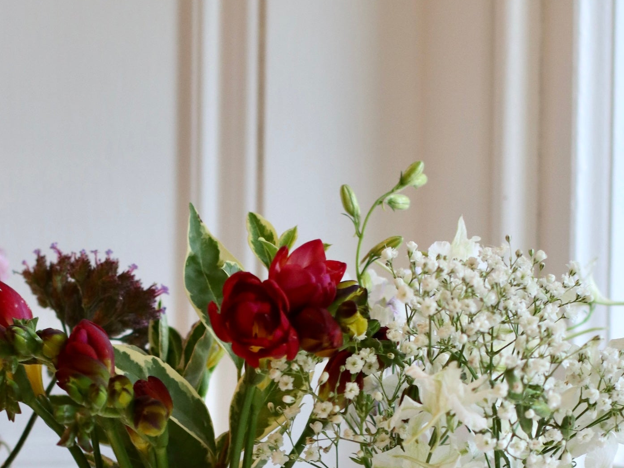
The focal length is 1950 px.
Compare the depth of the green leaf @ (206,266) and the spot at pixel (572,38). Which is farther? spot at pixel (572,38)
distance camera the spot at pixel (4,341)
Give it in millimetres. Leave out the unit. 761
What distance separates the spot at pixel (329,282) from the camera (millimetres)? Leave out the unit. 745
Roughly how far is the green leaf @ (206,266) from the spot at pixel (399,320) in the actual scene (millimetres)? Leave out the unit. 91
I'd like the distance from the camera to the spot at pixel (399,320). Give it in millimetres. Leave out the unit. 771
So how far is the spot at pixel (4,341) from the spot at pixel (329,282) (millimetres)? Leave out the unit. 129
